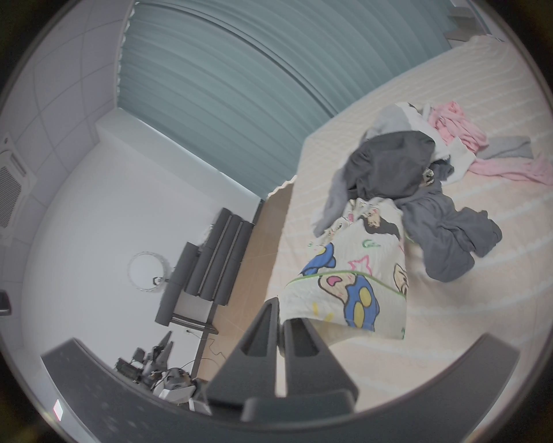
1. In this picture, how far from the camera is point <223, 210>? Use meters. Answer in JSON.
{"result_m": 1.99}
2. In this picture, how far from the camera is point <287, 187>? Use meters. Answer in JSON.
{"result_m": 2.01}
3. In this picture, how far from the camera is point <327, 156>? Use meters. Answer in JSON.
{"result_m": 0.72}
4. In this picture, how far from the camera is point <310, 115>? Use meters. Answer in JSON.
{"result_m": 1.16}
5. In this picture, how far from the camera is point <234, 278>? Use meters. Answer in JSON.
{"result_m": 1.81}
